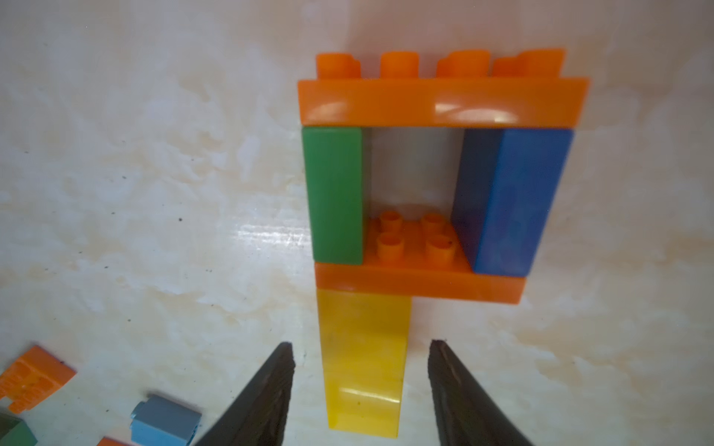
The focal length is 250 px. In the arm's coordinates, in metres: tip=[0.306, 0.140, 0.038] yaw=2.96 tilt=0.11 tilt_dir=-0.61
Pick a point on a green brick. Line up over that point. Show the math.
Green brick: at (335, 158)
Spot straight below the gripper: (360, 357)
Error right in the picture: about -0.007 m
Error up in the picture: about 0.070 m
Picture right, in the arm's axes = (cos(yaw), sin(yaw)) = (cos(2.96), sin(2.96)) = (-0.984, 0.181)
Picture up, in the arm's axes = (-sin(yaw), cos(yaw)) = (-0.181, -0.984)
Move = error right * picture right + error up * picture up = -0.007 * (-0.984, 0.181) + 0.070 * (-0.181, -0.984) = (-0.006, -0.070) m
Target = tip + move = (0.306, 0.140) + (-0.006, -0.070) = (0.300, 0.070) m
Distance to move = sqrt((-0.006)^2 + (-0.070)^2) = 0.070 m
Already lined up (within 0.02 m)? 0.070 >= 0.02, so no
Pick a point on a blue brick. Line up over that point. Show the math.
Blue brick: at (511, 163)
Spot straight below the gripper: (360, 357)
Error right in the picture: about 0.037 m
Error up in the picture: about 0.071 m
Picture right, in the arm's axes = (cos(yaw), sin(yaw)) = (cos(2.96), sin(2.96)) = (-0.984, 0.181)
Picture up, in the arm's axes = (-sin(yaw), cos(yaw)) = (-0.181, -0.984)
Move = error right * picture right + error up * picture up = 0.037 * (-0.984, 0.181) + 0.071 * (-0.181, -0.984) = (-0.049, -0.063) m
Target = tip + move = (0.306, 0.140) + (-0.049, -0.063) = (0.257, 0.077) m
Distance to move = sqrt((-0.049)^2 + (-0.063)^2) = 0.080 m
Already lined up (within 0.02 m)? 0.080 >= 0.02, so no
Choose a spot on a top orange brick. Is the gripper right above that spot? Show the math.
Top orange brick: at (521, 96)
Spot straight below the gripper: (360, 357)
Error right in the picture: about 0.036 m
Error up in the picture: about 0.085 m
Picture right, in the arm's axes = (cos(yaw), sin(yaw)) = (cos(2.96), sin(2.96)) = (-0.984, 0.181)
Picture up, in the arm's axes = (-sin(yaw), cos(yaw)) = (-0.181, -0.984)
Move = error right * picture right + error up * picture up = 0.036 * (-0.984, 0.181) + 0.085 * (-0.181, -0.984) = (-0.051, -0.077) m
Target = tip + move = (0.306, 0.140) + (-0.051, -0.077) = (0.255, 0.063) m
Distance to move = sqrt((-0.051)^2 + (-0.077)^2) = 0.092 m
Lined up (within 0.02 m)? 0.092 >= 0.02, so no
